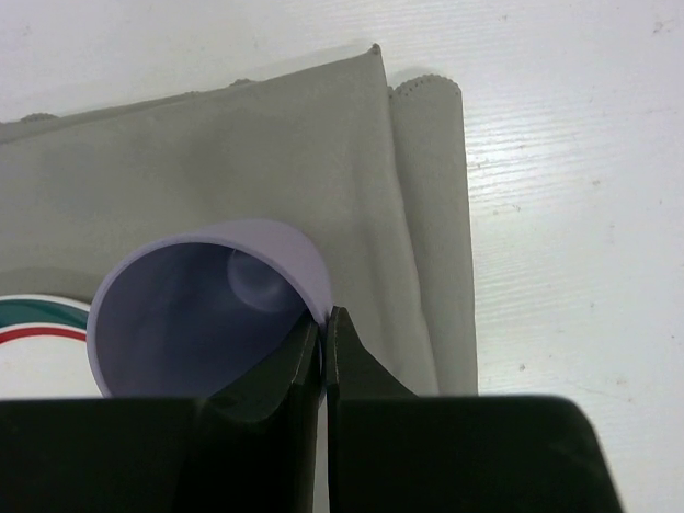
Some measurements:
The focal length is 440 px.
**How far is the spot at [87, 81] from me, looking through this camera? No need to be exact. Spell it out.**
Ten inches.

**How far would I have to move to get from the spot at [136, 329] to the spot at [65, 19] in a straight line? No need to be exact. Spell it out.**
Eight inches.

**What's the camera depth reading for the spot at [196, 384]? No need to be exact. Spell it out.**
Six inches.

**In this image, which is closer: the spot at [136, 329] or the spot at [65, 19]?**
The spot at [136, 329].

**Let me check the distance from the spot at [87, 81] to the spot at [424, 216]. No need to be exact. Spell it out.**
Eight inches.

